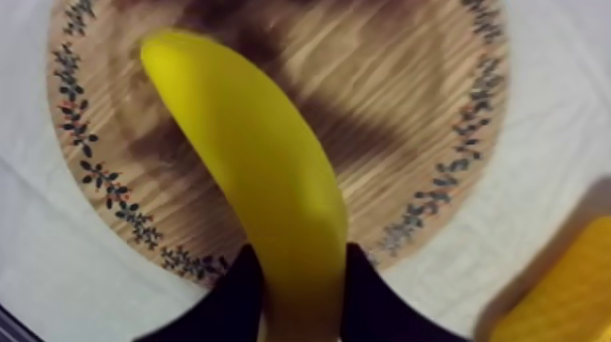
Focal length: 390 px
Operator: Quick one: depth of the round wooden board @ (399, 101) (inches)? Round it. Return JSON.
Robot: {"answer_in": 9}
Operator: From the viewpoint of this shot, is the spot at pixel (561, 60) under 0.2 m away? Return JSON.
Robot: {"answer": false}
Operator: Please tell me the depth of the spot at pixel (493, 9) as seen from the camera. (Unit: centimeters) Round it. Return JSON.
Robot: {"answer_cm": 22}
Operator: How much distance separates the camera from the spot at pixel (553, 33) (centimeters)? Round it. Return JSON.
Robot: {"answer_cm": 23}
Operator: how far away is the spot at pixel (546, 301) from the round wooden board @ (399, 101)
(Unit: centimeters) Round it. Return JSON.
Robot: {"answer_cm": 20}
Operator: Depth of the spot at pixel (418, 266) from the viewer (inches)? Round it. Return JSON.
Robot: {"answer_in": 11}
